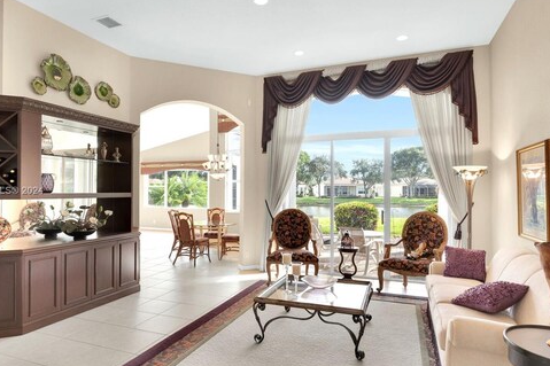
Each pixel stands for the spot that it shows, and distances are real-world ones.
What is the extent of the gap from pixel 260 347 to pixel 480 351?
5.71 feet

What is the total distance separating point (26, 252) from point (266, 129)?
4.00 metres

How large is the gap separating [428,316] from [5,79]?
528 cm

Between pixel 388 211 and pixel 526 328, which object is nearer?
pixel 526 328

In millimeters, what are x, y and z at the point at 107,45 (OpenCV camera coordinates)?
(-2408, -1972, 5004)

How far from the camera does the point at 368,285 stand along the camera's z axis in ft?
12.0

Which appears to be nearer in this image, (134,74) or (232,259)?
(134,74)

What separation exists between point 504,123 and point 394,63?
70.3 inches

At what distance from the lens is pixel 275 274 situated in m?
5.91

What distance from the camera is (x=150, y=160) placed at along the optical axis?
12412 millimetres

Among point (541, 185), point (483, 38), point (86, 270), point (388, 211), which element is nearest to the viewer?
point (541, 185)

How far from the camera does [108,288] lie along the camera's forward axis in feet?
14.1

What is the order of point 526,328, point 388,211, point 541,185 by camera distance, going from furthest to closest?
1. point 388,211
2. point 541,185
3. point 526,328

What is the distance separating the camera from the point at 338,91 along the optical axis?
5.70 m

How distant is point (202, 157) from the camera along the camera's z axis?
449 inches

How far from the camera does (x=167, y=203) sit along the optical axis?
40.1ft

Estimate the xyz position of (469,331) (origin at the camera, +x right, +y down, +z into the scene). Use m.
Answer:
(1.23, 0.94, 2.24)

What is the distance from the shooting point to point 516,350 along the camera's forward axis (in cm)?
175

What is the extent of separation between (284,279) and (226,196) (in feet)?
20.7

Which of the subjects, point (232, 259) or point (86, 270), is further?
point (232, 259)

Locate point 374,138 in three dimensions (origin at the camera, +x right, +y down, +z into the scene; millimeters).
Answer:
(1665, -744, 5948)

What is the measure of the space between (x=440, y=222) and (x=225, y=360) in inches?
138

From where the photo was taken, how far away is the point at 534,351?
1.69m
